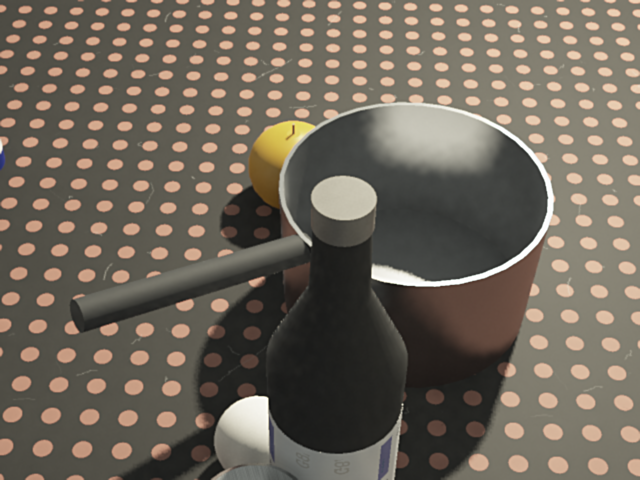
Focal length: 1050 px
| direct distance point (414, 325)–the pot at pixel (424, 231) (centimetres) | 18.0 |
| point (537, 135)–the bottle at pixel (337, 353) distance (centimetres) | 53.5 |
| measured depth of the bottle at pixel (337, 353) (centimetres) | 52.4 |
| depth order point (414, 325) vs point (537, 135) - farther | point (537, 135) |
| the pot at pixel (424, 231) depth from viewpoint (centimetres) | 89.4 |
| d(point (417, 337), point (183, 392)) (centimetres) | 17.9 |
| foreground pick, point (492, 106) vs point (417, 337) | point (417, 337) |
